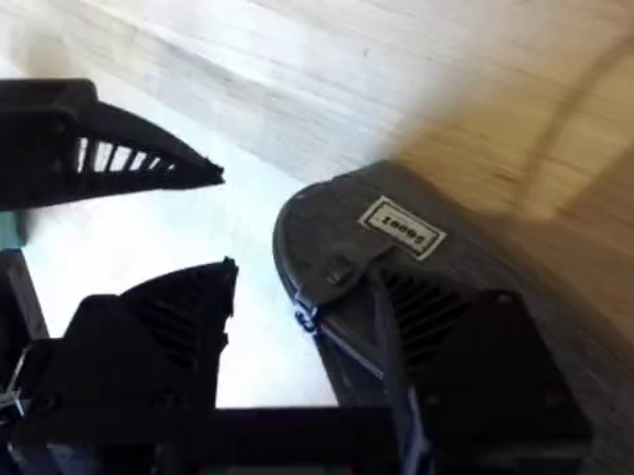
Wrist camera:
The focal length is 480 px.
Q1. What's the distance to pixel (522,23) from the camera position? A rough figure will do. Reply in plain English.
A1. The distance between the camera and pixel (522,23) comes out to 23 cm.

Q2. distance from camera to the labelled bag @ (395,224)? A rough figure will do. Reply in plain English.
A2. In camera coordinates, the labelled bag @ (395,224) has a depth of 24 cm.

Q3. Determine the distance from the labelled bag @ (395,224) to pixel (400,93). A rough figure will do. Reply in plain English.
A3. Going straight from the labelled bag @ (395,224) to pixel (400,93) covers 8 cm.

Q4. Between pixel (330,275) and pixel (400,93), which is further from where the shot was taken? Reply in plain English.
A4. Between pixel (400,93) and pixel (330,275), the object deeper in the scene is pixel (400,93).

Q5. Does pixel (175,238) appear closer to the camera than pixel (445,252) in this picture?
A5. no

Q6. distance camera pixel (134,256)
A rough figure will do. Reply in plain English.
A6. Seen from the camera, pixel (134,256) lies at a depth of 43 cm.

